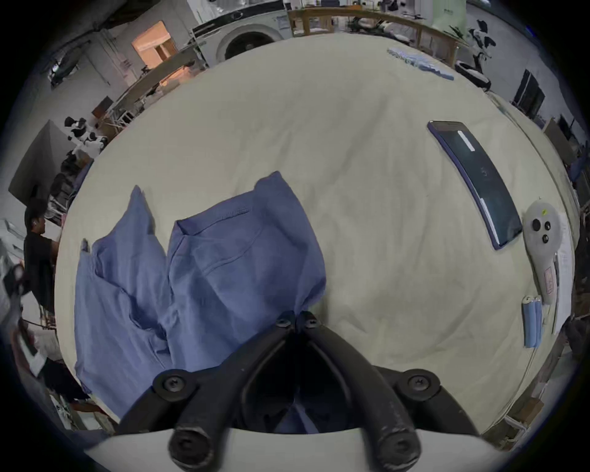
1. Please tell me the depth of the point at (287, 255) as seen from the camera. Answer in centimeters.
12.0 cm
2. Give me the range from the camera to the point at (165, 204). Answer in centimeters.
17.7 cm
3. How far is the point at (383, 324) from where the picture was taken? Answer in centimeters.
10.3 cm
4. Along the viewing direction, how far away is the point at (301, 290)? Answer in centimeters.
11.0 cm
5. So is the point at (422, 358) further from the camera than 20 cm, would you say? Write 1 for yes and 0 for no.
0
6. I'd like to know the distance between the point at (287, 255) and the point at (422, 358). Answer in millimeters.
132 mm
